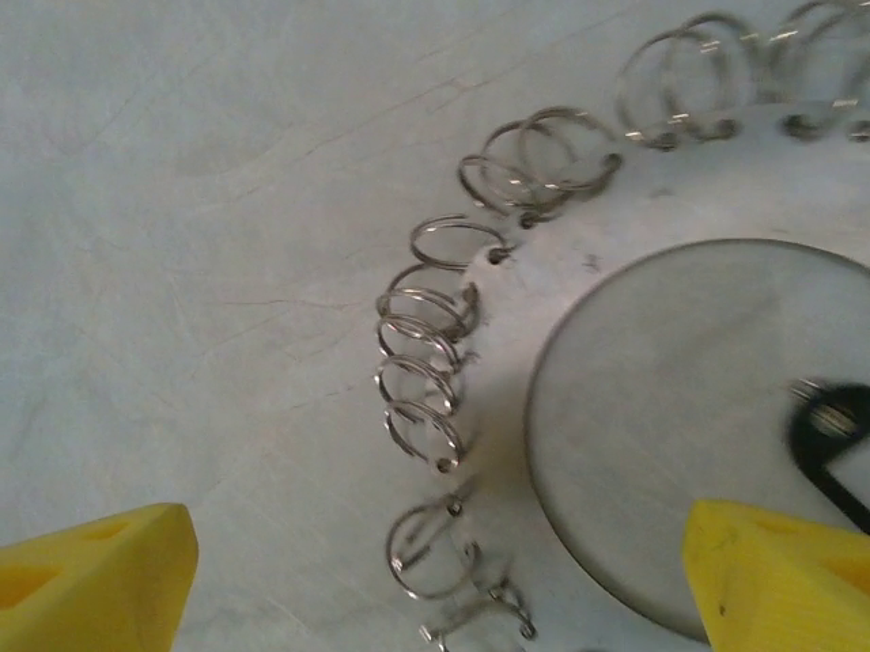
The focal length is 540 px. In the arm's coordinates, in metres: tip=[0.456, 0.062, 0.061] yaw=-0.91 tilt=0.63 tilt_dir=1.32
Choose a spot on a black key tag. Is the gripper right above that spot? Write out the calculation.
Black key tag: pixel (829, 431)
Where the gripper would land: (511, 469)
Error right in the picture ~ 0.067 m
Error up in the picture ~ 0.014 m
Picture right, in the arm's axes = (cos(yaw), sin(yaw)) = (cos(-0.91), sin(-0.91)) = (0.614, -0.790)
Picture up, in the arm's axes = (-sin(yaw), cos(yaw)) = (0.790, 0.614)
Move = error right * picture right + error up * picture up = 0.067 * (0.614, -0.790) + 0.014 * (0.790, 0.614) = (0.052, -0.044) m
Target = tip + move = (0.456, 0.062) + (0.052, -0.044) = (0.508, 0.018) m
Distance to move = sqrt(0.052**2 + (-0.044)**2) = 0.068 m
Lined up (within 0.02 m)? 0.068 >= 0.02, so no
